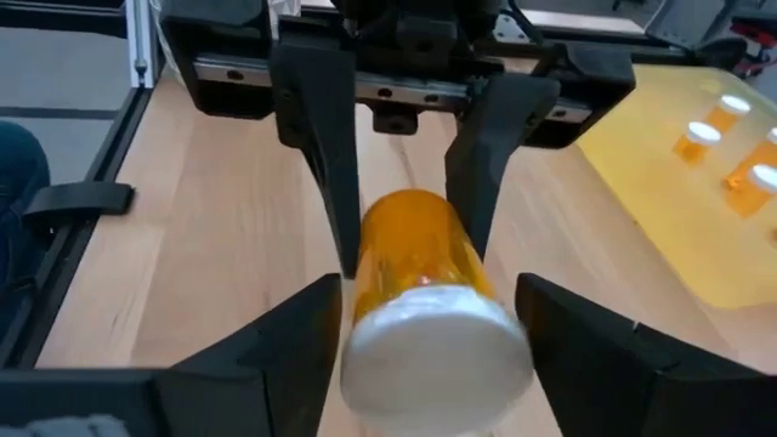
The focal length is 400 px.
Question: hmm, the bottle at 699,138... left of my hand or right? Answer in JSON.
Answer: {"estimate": "right"}

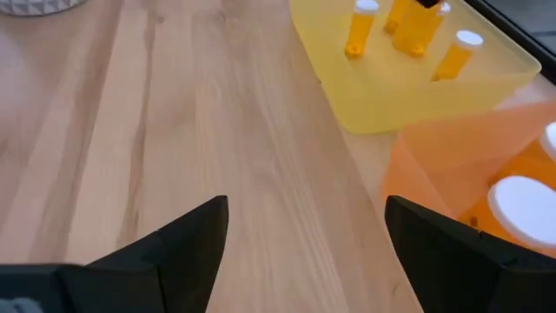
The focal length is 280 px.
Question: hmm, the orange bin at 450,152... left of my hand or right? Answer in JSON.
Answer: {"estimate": "right"}

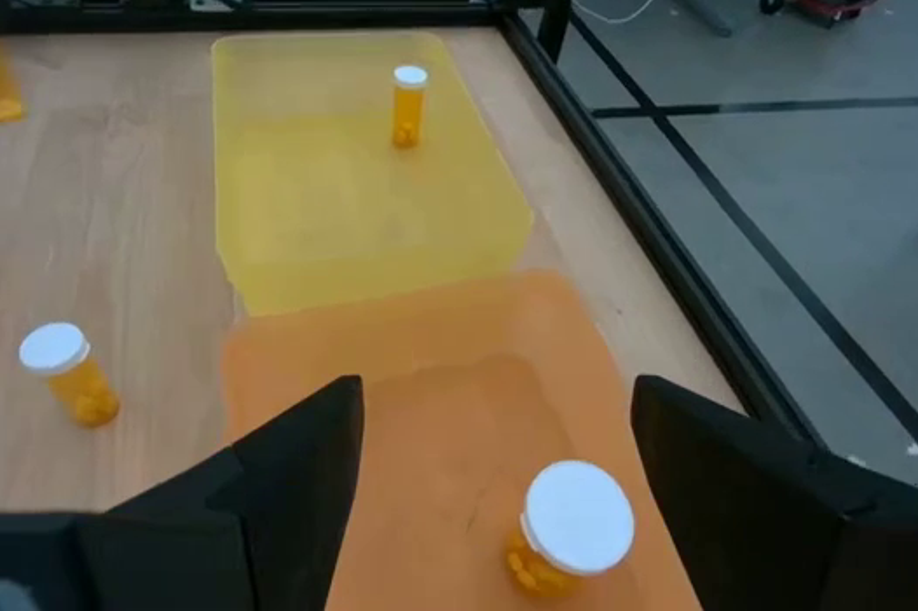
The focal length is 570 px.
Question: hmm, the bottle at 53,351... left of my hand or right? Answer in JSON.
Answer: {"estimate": "left"}

